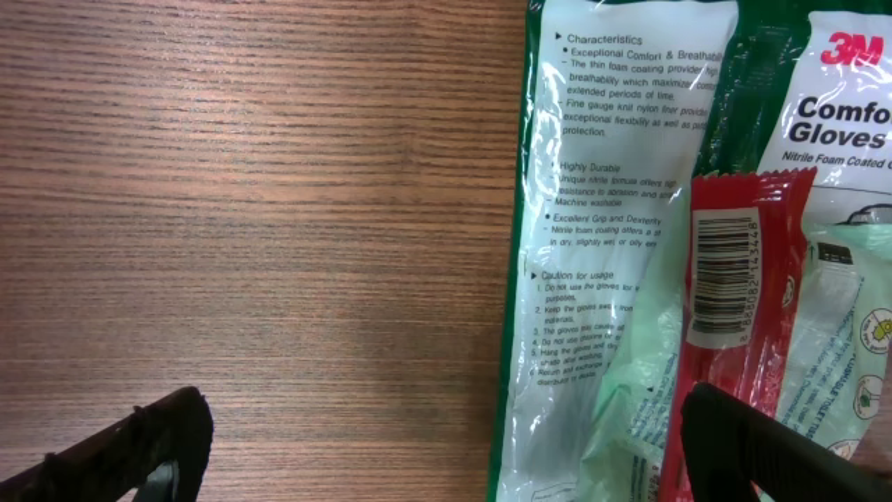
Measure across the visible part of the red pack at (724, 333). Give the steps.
Real size ≈ 2.6 cm
Edges: (684, 329), (790, 341)
Apparent size = √((790 − 684)² + (341 − 329)²) = 107 px
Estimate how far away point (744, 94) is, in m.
0.126
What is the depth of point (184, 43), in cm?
13.1
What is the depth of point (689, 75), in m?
0.124
